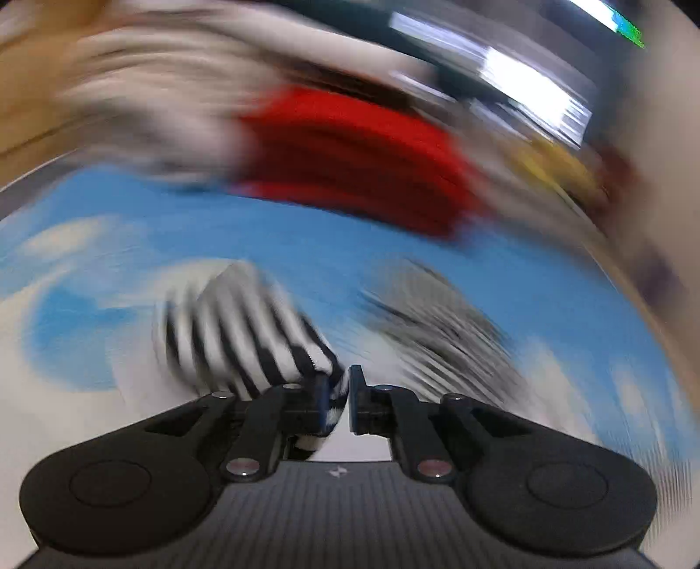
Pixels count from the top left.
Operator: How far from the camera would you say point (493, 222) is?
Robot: Approximately 90.8 cm.
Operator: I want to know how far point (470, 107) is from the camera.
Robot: Approximately 72.6 cm.
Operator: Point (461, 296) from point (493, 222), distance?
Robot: Approximately 53.6 cm.
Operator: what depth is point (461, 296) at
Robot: Approximately 50.4 cm.
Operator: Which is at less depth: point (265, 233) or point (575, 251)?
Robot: Point (265, 233).
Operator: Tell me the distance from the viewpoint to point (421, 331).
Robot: Approximately 41.8 cm.
